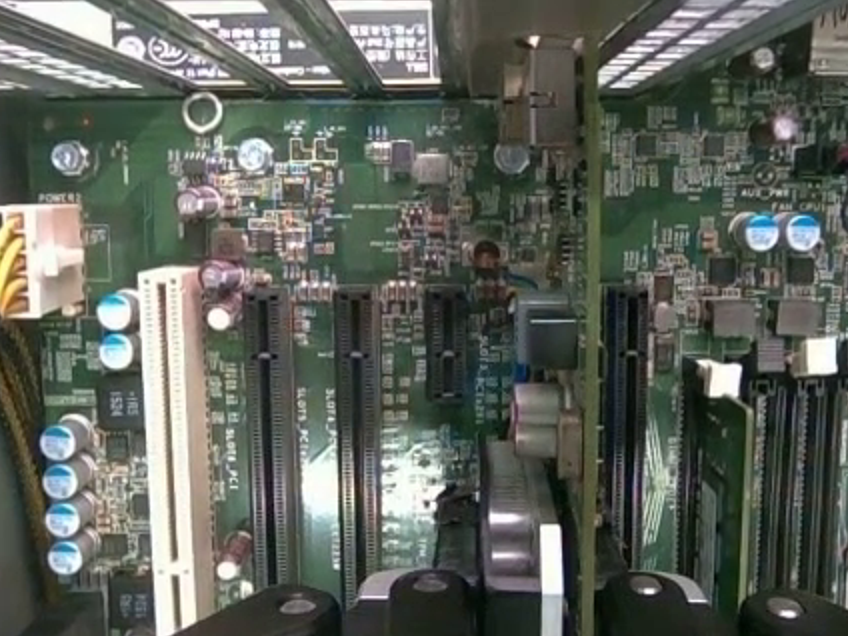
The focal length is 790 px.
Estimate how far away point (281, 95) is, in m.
0.176
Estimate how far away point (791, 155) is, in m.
0.182
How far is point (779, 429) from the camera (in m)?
0.185
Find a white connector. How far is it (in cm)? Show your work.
Pixel: (179, 433)
Opposite edges: (146, 453), (208, 450)
Span in pixels = sqrt((208 - 146)^2 + (453 - 450)^2) = 62 px
Actual span ≈ 1.4 cm
Distance from the camera = focal length * actual span / span in pixels = 790 * 1.4 / 62 = 17.8 cm
